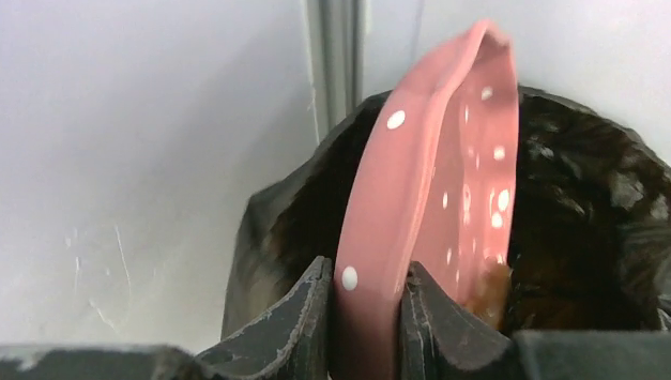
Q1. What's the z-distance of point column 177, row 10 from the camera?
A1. 0.213 meters.

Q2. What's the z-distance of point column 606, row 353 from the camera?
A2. 0.032 meters.

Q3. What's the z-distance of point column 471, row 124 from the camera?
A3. 0.219 meters.

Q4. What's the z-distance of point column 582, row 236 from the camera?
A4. 0.283 meters.

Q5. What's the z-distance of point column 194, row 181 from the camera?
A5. 0.282 meters.

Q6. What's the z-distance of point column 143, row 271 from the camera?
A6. 0.278 meters.

